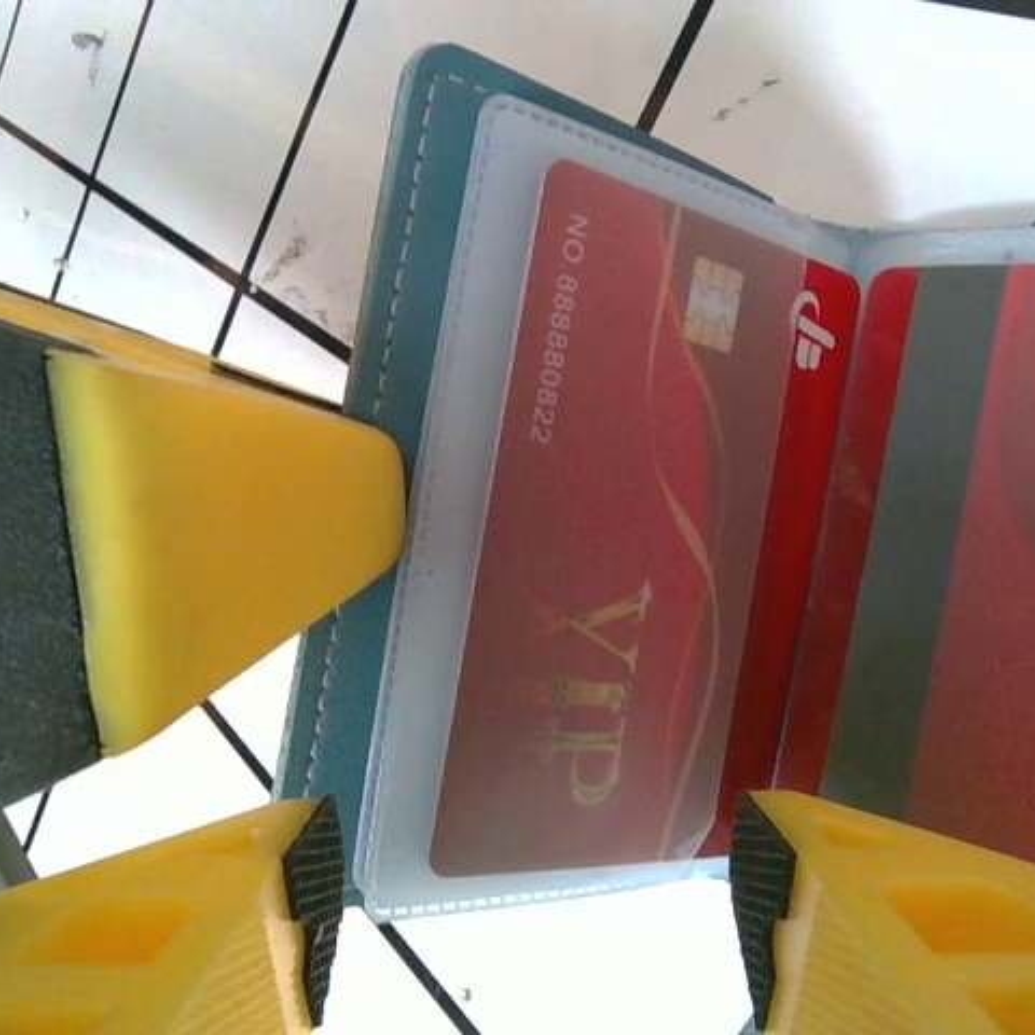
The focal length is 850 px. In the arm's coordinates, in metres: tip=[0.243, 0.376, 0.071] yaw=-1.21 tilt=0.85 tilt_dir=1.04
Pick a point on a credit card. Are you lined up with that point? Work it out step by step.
Credit card: pixel (626, 518)
Going straight down, the gripper lands at: (628, 812)
Gap right in the picture ~ 0.004 m
Gap up in the picture ~ 0.037 m
Picture right, in the arm's axes = (cos(yaw), sin(yaw)) = (cos(-1.21), sin(-1.21)) = (0.353, -0.936)
Picture up, in the arm's axes = (-sin(yaw), cos(yaw)) = (0.936, 0.353)
Move = gap right * picture right + gap up * picture up = 0.004 * (0.353, -0.936) + 0.037 * (0.936, 0.353) = (0.036, 0.009) m
Goal = tip + move = (0.243, 0.376) + (0.036, 0.009) = (0.279, 0.385) m
Length of the move = sqrt(0.036**2 + 0.009**2) = 0.037 m
Lined up (within 0.02 m)? 0.037 >= 0.02, so no
